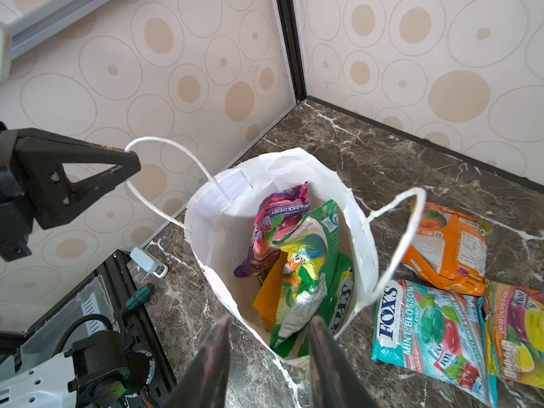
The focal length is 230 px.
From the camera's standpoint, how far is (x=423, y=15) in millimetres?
419

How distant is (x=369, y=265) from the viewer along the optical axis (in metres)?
0.207

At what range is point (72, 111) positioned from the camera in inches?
16.91

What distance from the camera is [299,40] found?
0.662m

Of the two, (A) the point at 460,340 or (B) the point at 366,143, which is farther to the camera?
(B) the point at 366,143

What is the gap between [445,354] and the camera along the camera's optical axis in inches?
12.78

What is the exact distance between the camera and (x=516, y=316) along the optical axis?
32.5cm

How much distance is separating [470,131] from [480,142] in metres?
0.032

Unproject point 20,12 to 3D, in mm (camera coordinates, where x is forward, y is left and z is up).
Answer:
(336, 378, 270)

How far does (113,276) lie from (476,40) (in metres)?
0.903

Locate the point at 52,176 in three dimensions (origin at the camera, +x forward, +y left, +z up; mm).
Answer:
(174, 170, 20)

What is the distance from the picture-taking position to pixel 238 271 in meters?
0.356

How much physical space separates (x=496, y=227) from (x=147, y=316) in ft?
2.379

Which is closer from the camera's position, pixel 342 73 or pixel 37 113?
pixel 37 113

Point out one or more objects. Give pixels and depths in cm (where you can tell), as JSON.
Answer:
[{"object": "pink-and-yellow packet", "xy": [543, 339]}, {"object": "free handle", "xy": [399, 258]}, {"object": "orange packet", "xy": [452, 248], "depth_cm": 38.1}, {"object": "green packet", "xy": [314, 244], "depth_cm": 24.0}]

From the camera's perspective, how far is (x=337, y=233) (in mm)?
296
